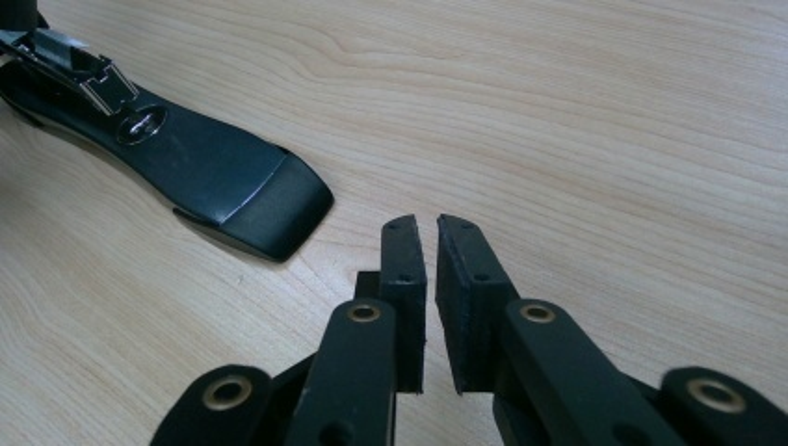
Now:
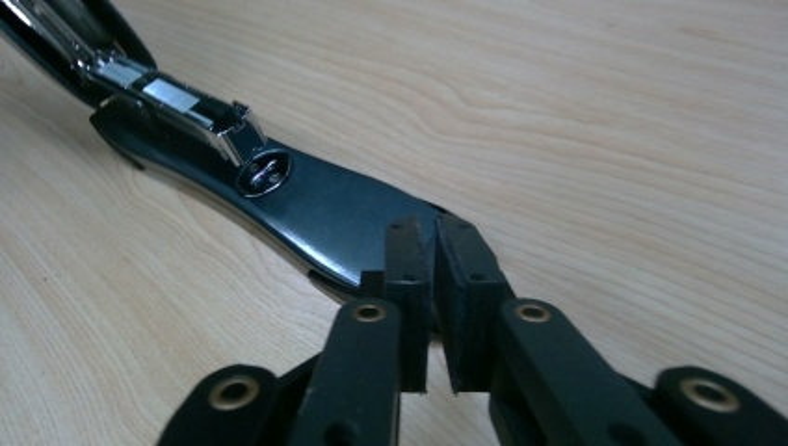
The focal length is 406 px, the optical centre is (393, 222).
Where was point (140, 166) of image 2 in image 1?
[39, 123]
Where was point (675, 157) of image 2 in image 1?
[508, 81]
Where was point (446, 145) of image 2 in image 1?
[322, 86]
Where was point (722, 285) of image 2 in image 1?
[527, 175]
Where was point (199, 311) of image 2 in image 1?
[97, 239]
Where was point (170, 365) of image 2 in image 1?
[69, 284]
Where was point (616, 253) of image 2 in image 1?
[450, 159]
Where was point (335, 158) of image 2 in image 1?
[224, 104]
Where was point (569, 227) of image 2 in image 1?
[416, 143]
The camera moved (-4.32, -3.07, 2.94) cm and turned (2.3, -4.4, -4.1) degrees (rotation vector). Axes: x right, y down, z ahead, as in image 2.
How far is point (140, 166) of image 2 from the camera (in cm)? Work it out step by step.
Same point in image 1: (39, 123)
Lens distortion: small
Without the rotation = (39, 123) rotated by (-2.3, 4.4, 4.1) degrees = (100, 123)
Shift in y = 123 - 166 = -43 px
Pixels from centre = 123 - 222 = -99 px
Depth = (focal length · move down - pixels from centre · move ahead) / shift = (406 · (-3.07) - (-99) · 2.94) / (-43) = (-1246.42 - (-291.06)) / (-43) = -955.36 / (-43) = 22.2 cm
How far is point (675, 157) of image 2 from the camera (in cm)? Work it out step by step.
Same point in image 1: (508, 81)
Lens distortion: small
Without the rotation = (508, 81) rotated by (-2.3, 4.4, 4.1) degrees = (550, 105)
Shift in x = 550 - 675 = -125 px
Pixels from centre = 550 - 393 = 157 px
Depth = (focal length · move right - pixels from centre · move ahead) / shift = (406 · (-4.32) - 157 · 2.94) / (-125) = (-1753.92 - 461.58) / (-125) = -2215.5 / (-125) = 17.7 cm
